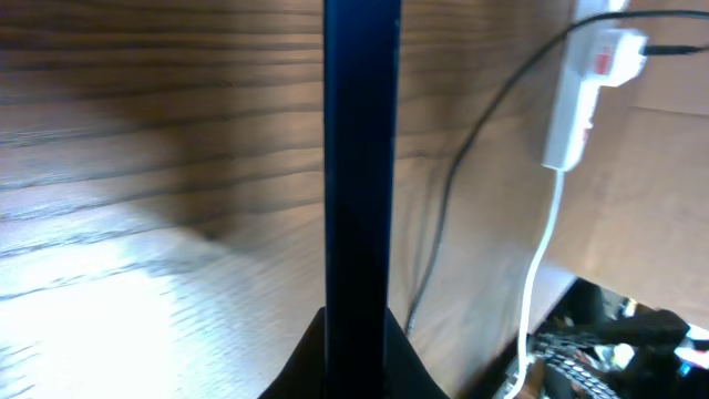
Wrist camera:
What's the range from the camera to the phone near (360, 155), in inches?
~2.2 in
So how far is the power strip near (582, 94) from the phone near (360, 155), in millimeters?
~406 mm
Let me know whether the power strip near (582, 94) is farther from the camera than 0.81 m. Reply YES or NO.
NO
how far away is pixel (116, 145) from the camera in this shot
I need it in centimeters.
~11.9 cm
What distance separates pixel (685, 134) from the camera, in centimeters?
~64.6 cm
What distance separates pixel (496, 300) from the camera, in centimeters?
~46.0 cm
